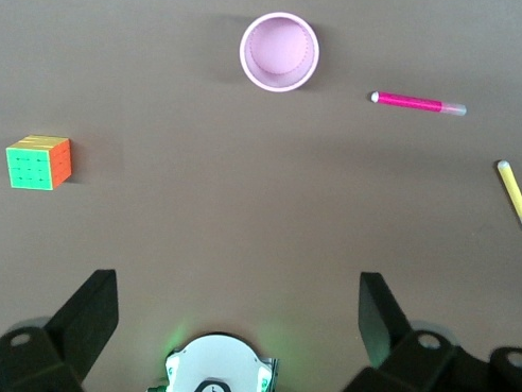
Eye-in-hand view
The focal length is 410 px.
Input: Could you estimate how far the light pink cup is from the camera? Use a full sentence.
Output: The light pink cup has a depth from the camera of 56.2 centimetres.
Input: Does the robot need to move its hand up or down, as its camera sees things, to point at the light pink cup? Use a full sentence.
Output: Seen from the hand camera, aiming at the light pink cup calls for a shift up.
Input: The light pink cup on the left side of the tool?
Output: No
